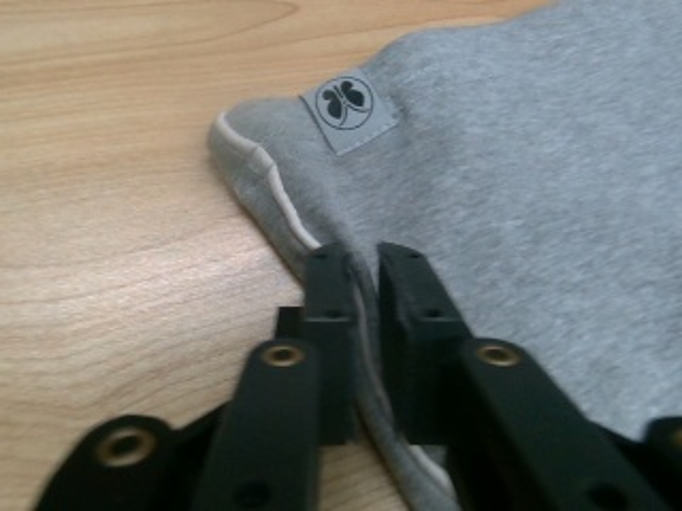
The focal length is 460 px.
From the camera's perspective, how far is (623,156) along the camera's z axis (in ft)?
0.423

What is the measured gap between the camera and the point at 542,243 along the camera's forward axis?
104mm

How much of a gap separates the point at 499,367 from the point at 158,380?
72 mm

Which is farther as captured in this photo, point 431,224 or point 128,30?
point 128,30

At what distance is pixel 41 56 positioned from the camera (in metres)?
0.125

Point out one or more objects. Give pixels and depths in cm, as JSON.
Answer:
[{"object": "white-piped hem", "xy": [290, 218], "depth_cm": 9.7}, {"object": "small grey label", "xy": [350, 103], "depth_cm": 11.5}]

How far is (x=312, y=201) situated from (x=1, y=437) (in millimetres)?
81

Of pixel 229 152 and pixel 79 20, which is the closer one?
pixel 229 152

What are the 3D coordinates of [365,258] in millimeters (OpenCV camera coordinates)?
(5, 1, 97)

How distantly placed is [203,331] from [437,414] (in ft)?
0.185

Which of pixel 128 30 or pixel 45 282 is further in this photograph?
pixel 128 30

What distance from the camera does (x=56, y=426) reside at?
94 mm

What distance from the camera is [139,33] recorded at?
0.134m

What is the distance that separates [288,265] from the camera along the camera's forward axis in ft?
0.343

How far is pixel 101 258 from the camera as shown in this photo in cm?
10.8

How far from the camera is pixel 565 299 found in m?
0.101

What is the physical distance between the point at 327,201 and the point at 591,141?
80 millimetres

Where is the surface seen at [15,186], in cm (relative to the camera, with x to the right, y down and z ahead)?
(-8.1, -1.7, 11.1)
